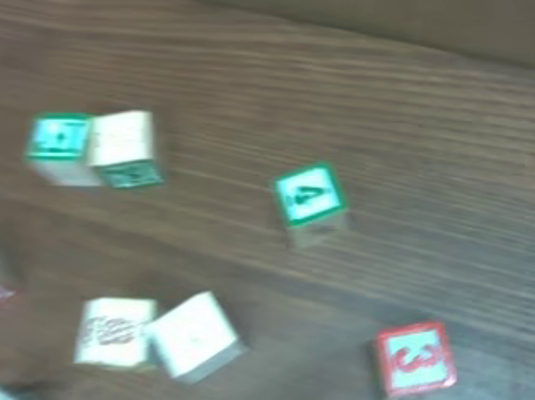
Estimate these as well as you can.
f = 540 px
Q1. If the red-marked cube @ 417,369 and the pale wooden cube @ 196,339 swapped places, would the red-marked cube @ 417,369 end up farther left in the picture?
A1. Yes

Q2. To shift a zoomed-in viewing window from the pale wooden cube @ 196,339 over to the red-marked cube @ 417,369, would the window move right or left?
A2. Right

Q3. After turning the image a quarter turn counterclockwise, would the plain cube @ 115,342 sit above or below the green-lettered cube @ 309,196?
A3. Below

